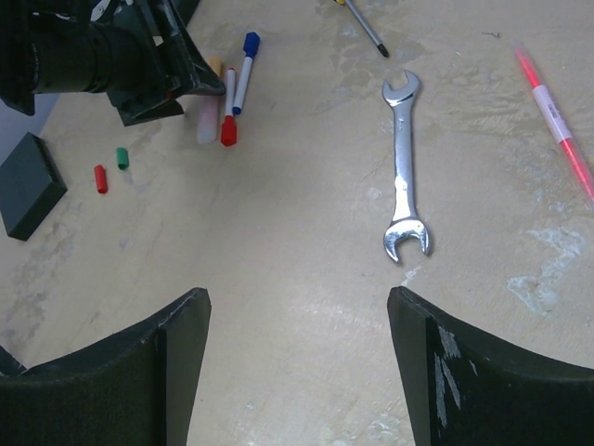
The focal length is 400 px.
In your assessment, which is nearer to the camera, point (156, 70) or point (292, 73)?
point (156, 70)

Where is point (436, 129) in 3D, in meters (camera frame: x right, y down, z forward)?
(0.113, -0.076, 0.326)

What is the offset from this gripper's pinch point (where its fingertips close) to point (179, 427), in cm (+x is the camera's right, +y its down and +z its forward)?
(-3.3, 2.9, -3.6)

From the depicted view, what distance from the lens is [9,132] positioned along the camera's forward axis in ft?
2.181

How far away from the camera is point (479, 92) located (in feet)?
1.045

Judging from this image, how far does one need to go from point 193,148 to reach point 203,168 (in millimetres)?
37

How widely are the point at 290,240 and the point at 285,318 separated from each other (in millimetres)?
68

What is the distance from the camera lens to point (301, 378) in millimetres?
309

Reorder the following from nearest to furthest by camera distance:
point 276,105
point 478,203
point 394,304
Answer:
point 394,304 → point 478,203 → point 276,105

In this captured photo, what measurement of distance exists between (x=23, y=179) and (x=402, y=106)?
55.1cm

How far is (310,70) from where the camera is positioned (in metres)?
0.419

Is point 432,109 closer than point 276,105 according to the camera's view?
Yes

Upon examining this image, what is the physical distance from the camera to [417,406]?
0.112 meters

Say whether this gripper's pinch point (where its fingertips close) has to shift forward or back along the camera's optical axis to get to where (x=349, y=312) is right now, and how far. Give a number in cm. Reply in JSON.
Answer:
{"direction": "forward", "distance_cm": 16.0}

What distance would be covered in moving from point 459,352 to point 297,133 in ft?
1.105

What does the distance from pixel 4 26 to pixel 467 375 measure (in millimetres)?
336

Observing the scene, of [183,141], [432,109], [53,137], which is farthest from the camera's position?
[53,137]

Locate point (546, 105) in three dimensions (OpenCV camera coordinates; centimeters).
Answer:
(17.7, -8.4, 28.2)

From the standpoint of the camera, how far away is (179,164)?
471 millimetres

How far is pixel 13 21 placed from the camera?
271 mm

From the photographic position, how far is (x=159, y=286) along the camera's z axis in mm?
419

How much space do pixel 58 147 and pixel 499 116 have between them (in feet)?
2.023

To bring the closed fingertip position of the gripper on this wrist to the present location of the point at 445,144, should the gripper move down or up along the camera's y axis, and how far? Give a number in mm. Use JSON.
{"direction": "up", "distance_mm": 90}

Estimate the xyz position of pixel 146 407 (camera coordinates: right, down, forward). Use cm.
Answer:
(-3.3, 4.1, 8.8)

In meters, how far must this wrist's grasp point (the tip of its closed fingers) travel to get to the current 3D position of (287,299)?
0.195

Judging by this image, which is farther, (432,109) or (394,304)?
(432,109)

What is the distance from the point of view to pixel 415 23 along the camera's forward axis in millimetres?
374
